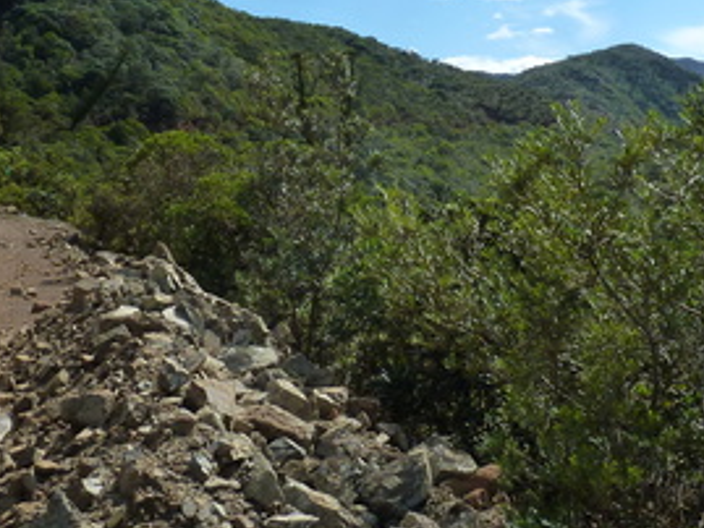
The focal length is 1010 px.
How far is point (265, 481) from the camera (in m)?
5.957
